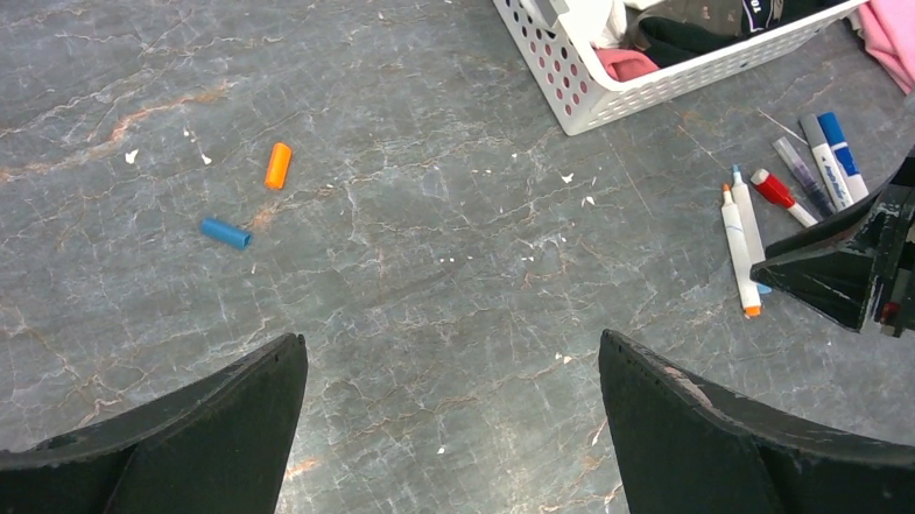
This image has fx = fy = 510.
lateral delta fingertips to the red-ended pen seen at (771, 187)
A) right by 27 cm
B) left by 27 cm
A)
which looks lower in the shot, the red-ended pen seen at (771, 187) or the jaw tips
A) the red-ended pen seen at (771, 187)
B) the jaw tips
B)
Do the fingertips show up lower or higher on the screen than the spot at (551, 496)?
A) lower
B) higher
B)
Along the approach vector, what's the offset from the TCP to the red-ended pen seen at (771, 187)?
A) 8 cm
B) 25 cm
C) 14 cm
B)
